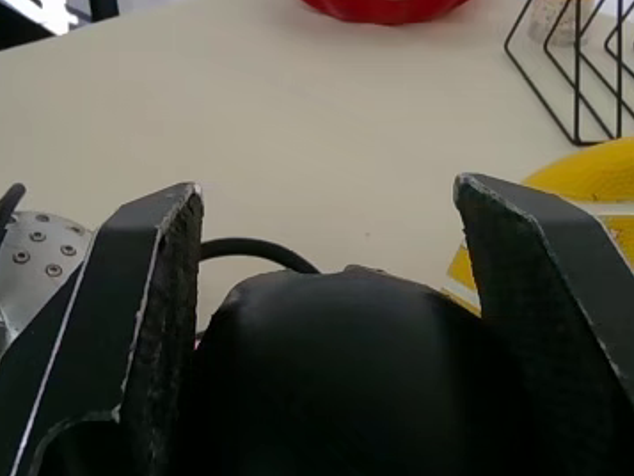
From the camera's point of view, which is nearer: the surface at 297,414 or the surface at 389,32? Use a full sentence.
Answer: The surface at 297,414 and the surface at 389,32 differ in depth, and the closer of them is the surface at 297,414.
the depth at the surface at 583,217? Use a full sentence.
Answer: From where the picture was taken, the surface at 583,217 is about 7.9 cm away.
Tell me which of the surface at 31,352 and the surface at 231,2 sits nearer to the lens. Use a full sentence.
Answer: Comparing the surface at 31,352 and the surface at 231,2, the smaller distance from the camera belongs to the surface at 31,352.
